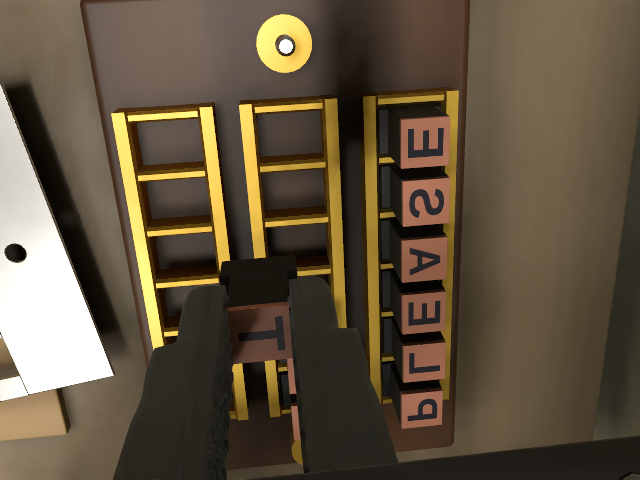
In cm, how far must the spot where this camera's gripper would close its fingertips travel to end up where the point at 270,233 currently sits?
7.0

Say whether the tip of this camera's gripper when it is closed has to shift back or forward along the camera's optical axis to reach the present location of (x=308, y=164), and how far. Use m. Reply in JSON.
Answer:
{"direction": "forward", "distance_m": 0.047}

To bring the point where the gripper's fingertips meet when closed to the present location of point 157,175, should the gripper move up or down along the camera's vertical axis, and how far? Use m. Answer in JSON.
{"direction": "up", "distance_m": 0.042}

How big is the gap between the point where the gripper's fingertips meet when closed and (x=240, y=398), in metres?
0.092

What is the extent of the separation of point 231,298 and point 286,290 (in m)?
0.014

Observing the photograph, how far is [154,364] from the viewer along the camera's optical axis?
12.2cm

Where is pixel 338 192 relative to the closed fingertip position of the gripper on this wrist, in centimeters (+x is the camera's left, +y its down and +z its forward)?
(-2.3, -3.7, 5.1)

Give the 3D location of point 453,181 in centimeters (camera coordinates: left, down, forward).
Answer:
(-4.8, -2.1, 21.6)

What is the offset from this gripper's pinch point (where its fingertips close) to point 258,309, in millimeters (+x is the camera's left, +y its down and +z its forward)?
(-1, -3, -13)

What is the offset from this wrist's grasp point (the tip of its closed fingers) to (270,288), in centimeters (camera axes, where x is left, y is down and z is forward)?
(-0.3, -0.7, -0.4)

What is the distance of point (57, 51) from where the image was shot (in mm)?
220

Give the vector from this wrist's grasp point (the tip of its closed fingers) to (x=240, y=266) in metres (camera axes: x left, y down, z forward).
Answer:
(0.007, -0.012, 0.011)

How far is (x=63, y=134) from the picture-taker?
231mm

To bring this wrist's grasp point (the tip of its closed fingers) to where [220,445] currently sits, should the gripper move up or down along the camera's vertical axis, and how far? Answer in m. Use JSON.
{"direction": "down", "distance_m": 0.019}

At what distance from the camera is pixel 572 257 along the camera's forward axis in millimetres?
271

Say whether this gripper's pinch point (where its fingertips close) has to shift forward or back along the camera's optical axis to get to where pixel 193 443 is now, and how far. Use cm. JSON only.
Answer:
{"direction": "back", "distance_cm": 6.2}

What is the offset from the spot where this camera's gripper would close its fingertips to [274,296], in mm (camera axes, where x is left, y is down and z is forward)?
(-4, -6, -8)

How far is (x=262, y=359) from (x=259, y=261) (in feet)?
0.107

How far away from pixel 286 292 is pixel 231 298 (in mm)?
14

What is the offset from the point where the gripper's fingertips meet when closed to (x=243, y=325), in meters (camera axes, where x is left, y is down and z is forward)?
(0.003, 0.001, -0.012)
